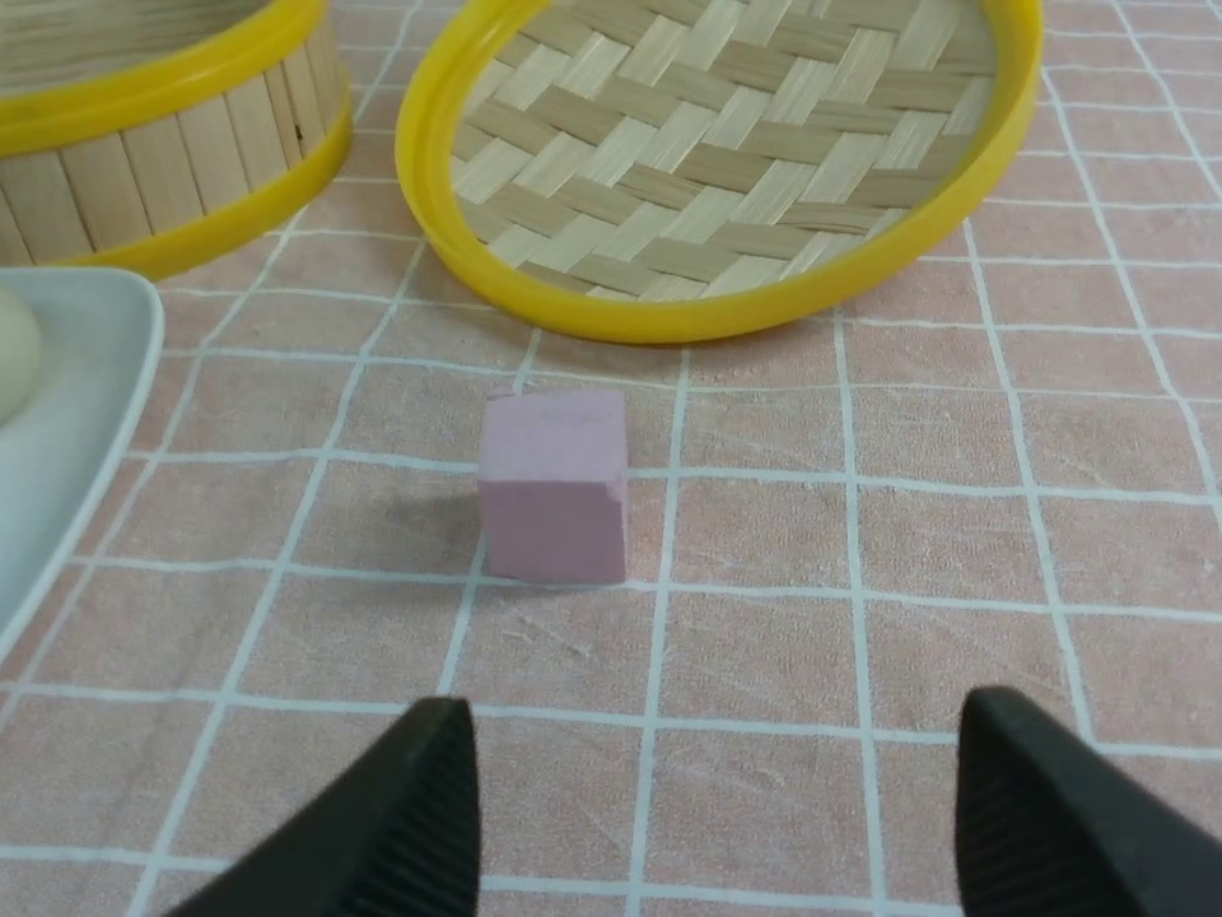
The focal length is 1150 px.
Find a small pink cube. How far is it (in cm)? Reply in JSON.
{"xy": [556, 431], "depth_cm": 27.8}
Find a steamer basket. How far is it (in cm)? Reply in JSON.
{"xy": [721, 157], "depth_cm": 41.1}
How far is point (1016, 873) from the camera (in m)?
0.102
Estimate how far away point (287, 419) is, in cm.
33.3
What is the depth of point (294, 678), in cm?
26.6
